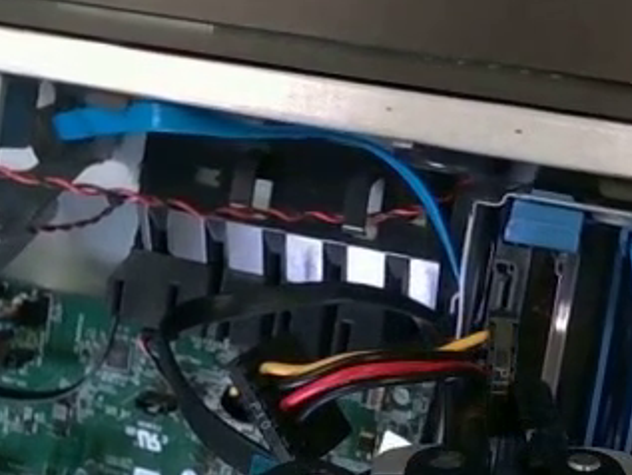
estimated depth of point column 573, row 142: 15.4 centimeters
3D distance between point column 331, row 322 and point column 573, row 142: 12.6 centimeters
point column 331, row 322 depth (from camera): 26.1 centimeters
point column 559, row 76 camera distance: 15.5 centimeters
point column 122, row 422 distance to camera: 37.8 centimeters
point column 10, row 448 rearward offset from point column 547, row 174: 22.4 centimeters
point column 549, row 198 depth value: 17.2 centimeters
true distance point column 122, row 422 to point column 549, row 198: 26.5 centimeters
